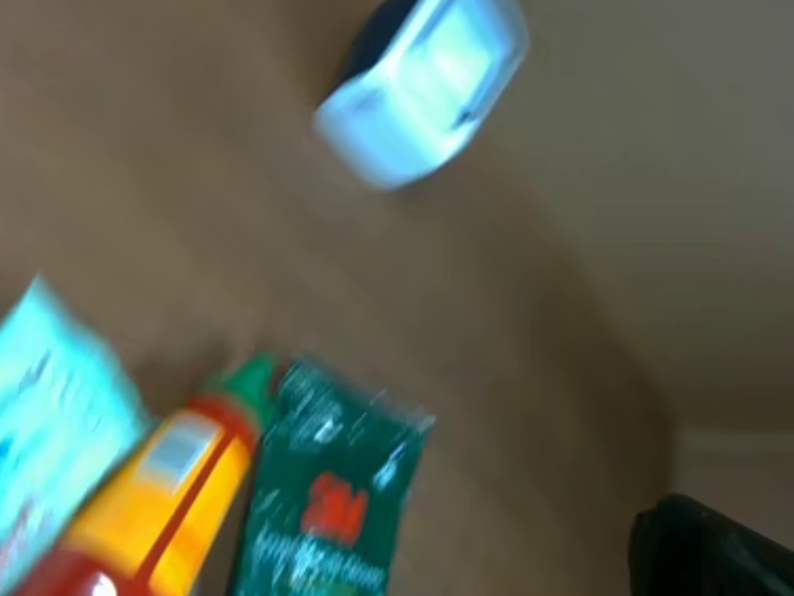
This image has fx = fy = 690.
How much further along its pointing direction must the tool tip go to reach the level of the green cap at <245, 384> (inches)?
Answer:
8.7
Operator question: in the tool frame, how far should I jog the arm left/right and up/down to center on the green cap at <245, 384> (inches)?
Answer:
1.6 left / 4.9 down
